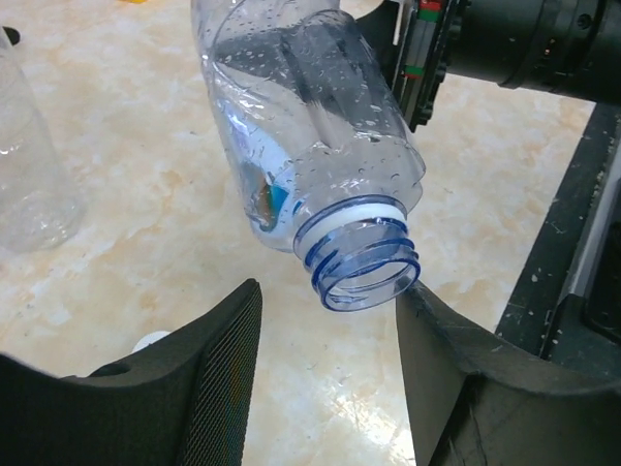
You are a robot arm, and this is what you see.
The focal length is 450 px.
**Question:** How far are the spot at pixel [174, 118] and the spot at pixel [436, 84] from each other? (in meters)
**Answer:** 0.292 m

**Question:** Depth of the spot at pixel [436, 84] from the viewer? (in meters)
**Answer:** 0.192 m

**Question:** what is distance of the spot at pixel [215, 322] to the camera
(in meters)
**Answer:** 0.102 m

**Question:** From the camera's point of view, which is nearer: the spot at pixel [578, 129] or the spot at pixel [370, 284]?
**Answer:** the spot at pixel [370, 284]

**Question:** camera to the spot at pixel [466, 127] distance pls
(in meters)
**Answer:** 0.456 m

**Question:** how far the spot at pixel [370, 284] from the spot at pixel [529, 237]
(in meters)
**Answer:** 0.313 m

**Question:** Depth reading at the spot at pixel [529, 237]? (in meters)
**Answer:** 0.375 m

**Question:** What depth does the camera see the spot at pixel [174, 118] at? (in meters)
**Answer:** 0.417 m

